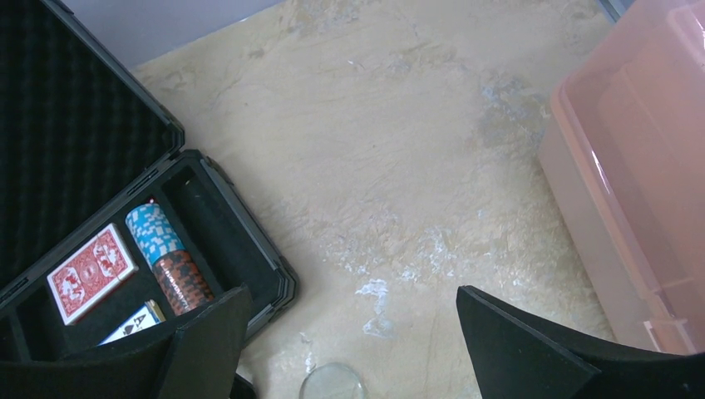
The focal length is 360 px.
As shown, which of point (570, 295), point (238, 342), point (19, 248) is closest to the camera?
point (238, 342)

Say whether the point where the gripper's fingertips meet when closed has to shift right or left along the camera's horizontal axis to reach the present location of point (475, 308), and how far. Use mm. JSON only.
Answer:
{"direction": "right", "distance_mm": 42}

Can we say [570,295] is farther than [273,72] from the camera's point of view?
No

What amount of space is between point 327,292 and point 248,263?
0.09 m

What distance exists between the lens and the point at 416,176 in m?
0.40

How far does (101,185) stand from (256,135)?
0.600 feet

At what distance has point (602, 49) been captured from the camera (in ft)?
0.71

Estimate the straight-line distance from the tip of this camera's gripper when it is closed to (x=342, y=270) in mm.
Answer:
241

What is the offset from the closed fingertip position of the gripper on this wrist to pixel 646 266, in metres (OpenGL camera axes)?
(0.184, -0.003, -0.079)

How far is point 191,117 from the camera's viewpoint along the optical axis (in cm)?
48.3

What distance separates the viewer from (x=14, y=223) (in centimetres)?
39.6

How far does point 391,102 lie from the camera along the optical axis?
0.43 m

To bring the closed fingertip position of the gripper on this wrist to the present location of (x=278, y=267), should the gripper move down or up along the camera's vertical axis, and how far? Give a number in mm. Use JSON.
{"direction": "down", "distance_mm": 24}

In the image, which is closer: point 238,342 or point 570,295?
point 238,342

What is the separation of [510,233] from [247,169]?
0.31m

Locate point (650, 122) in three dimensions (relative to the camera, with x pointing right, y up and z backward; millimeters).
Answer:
(159, 44, -195)

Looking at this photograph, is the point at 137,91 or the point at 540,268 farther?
the point at 137,91

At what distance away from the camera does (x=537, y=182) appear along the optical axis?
36.8 cm

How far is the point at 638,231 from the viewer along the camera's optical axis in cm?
22.6

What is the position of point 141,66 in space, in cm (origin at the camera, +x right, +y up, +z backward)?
(-32.2, 20.4, -52.9)

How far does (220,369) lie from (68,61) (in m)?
0.40

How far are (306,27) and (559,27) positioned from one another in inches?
12.35

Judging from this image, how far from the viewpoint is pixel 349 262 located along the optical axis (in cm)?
38.6

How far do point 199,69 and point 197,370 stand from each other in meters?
0.50

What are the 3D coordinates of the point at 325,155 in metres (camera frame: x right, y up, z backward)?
(-0.039, 0.058, -0.426)

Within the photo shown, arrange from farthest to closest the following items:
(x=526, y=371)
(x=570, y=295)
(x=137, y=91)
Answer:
(x=137, y=91), (x=570, y=295), (x=526, y=371)

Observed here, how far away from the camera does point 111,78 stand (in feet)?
1.21
